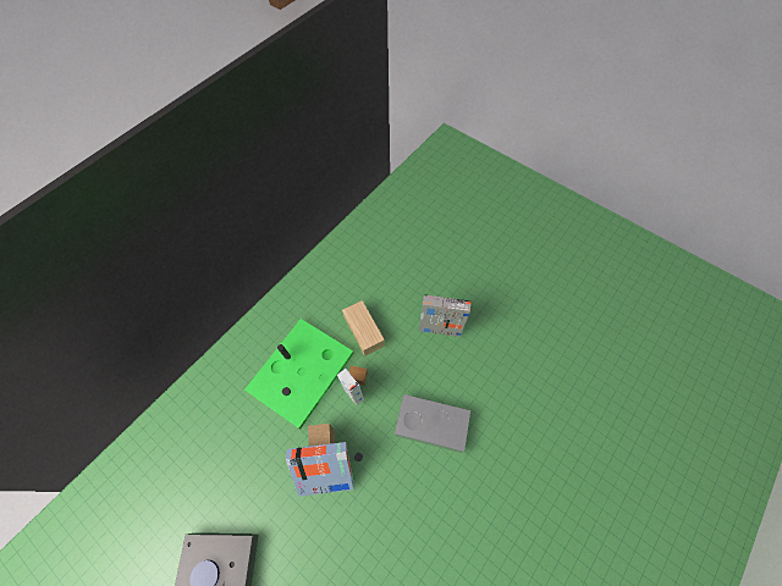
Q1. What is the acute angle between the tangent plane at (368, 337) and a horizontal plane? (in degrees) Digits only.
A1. 0

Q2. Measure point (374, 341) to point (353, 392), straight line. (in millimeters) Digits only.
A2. 159

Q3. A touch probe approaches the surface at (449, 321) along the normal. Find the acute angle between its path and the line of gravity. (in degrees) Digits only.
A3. 90

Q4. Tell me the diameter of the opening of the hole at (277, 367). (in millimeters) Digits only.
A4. 33

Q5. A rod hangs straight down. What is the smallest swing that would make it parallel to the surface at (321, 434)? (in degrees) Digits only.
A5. 90

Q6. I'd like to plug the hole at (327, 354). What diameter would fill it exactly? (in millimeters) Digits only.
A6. 28

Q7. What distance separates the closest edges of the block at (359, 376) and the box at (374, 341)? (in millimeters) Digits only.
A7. 39

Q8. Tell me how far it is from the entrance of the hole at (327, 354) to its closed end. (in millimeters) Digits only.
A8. 15

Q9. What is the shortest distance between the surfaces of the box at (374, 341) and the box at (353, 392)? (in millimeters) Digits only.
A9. 74

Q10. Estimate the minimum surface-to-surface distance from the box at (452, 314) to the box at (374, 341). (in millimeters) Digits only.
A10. 92

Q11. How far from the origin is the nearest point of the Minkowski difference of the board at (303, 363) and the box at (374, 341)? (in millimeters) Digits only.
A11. 20

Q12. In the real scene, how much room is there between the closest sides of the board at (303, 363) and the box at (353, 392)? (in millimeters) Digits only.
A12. 34

